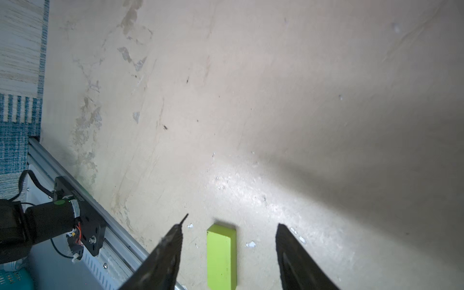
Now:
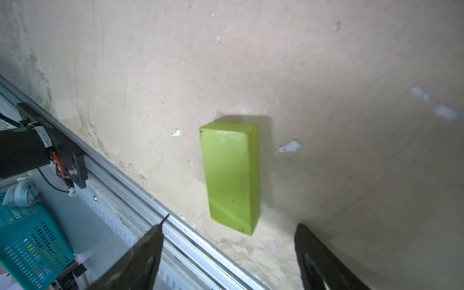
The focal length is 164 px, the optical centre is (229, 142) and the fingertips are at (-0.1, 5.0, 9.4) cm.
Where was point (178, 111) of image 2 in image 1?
[193, 213]
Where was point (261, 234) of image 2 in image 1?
out of view
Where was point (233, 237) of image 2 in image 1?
out of view
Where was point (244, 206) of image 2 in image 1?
[227, 278]
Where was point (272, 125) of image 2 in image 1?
[242, 232]
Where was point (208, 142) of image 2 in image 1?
[210, 239]
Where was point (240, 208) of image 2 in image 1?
[225, 279]
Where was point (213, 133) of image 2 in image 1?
[214, 234]
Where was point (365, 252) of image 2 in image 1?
out of view
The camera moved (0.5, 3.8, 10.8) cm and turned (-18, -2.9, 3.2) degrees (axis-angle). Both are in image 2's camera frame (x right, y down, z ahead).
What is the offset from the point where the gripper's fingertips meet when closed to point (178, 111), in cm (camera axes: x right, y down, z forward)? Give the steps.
Same point in image 1: (193, 213)
Lens distortion: small, but non-square pixels can throw off triangulation
Estimated depth ≈ 11.4 cm
Right of the camera = (x - centre x) · depth / focal length = (178 - 229) · 11.4 / 164 = -3.5 cm
Down from the camera = (y - centre y) · depth / focal length = (111 - 142) · 11.4 / 164 = -2.2 cm
Offset = (right, down, depth) - fingertips = (-3.5, -2.2, 11.4) - (-0.1, 5.0, 9.4) = (-3.4, -7.2, 2.0) cm
Between the fingers? no
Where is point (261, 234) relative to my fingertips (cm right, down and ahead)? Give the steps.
Same point in image 1: out of view, so can't triangulate
Estimated depth ≈ 11.2 cm
Right of the camera ≈ 2.2 cm
Down from the camera ≈ 5.9 cm
Offset = (right, down, depth) - fingertips = (2.2, 5.9, 11.2) - (-0.1, 5.0, 9.4) = (2.3, 0.9, 1.8) cm
Between the fingers? maybe
